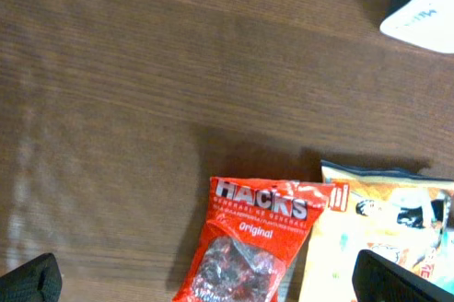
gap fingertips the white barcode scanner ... 29.4 centimetres
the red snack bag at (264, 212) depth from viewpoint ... 27.5 centimetres
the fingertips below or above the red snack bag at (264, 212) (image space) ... below
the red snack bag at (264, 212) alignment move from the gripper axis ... right 5.1 centimetres, down 9.0 centimetres
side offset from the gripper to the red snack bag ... right 5.1 centimetres
